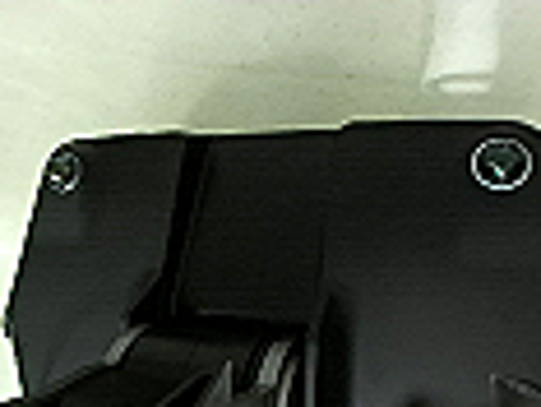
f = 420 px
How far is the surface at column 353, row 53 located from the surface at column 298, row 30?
12.5 cm

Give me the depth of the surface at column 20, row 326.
55.5 cm

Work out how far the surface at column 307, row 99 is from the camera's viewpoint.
79.5 cm

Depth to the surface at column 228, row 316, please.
48.0 cm

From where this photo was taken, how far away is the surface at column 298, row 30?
81.7 cm

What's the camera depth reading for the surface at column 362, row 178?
43.7 cm

